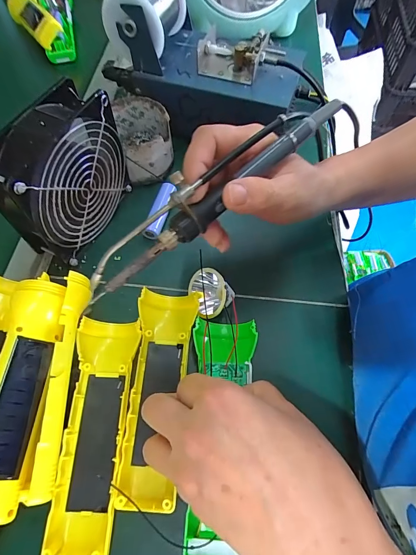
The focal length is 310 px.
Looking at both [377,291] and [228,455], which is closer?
[228,455]

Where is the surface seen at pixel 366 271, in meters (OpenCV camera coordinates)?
(0.516, -0.018, 1.024)

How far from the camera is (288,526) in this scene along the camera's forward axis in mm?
134

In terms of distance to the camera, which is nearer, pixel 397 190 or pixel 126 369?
pixel 126 369

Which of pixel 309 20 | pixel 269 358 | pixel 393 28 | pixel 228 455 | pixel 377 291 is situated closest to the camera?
pixel 228 455

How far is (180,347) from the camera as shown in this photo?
270mm

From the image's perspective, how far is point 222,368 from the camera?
0.245 metres

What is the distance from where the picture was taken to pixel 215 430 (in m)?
0.159

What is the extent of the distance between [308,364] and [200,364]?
0.098 m

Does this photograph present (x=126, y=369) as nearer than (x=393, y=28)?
Yes

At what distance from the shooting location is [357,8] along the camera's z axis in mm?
1850

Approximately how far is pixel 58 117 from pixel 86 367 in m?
0.195

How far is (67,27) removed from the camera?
485mm

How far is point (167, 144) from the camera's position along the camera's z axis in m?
0.341

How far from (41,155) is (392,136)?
0.999 ft

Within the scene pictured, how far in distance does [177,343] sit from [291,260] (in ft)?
0.490

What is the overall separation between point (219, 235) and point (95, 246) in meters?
0.165

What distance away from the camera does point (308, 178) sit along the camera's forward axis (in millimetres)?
232

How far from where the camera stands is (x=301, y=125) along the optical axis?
0.213 metres

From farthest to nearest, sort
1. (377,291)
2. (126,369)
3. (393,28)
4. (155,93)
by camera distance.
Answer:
(393,28) → (155,93) → (126,369) → (377,291)

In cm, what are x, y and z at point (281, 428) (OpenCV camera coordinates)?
(3.7, 7.6, 15.9)

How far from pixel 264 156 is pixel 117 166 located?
0.537 ft

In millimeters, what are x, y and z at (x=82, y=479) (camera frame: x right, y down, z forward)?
(-126, 205, 317)
